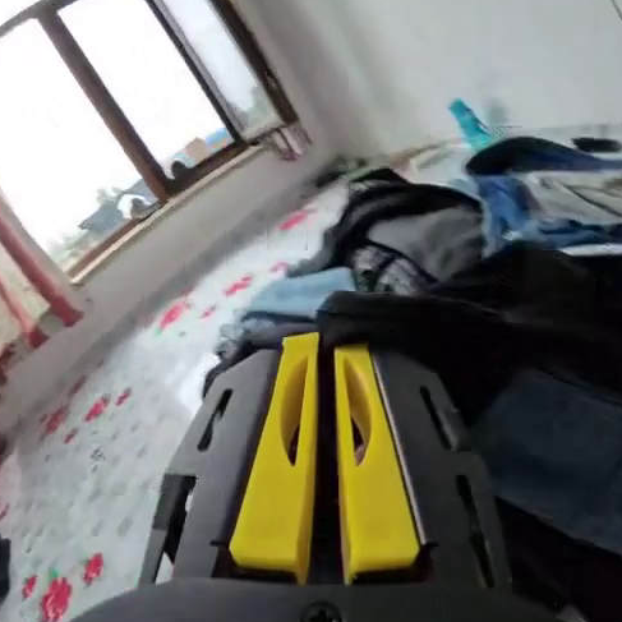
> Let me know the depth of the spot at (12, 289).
The distance from the camera to the spot at (12, 289) comes out to 1.56 m.
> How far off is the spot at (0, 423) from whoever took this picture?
The image puts the spot at (0, 423) at a depth of 1.66 m.
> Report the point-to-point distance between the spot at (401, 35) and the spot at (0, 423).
A straight line from the spot at (401, 35) to the spot at (0, 423) would be 3.12 m long.
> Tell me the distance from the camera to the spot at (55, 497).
From the lens, the spot at (55, 497) is about 0.97 m away.
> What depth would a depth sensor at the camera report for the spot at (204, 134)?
Along the camera's viewing axis, the spot at (204, 134) is 2.17 m out.
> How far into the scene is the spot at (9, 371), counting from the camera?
The spot at (9, 371) appears at a camera distance of 1.65 m.
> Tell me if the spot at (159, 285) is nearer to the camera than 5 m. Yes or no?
yes
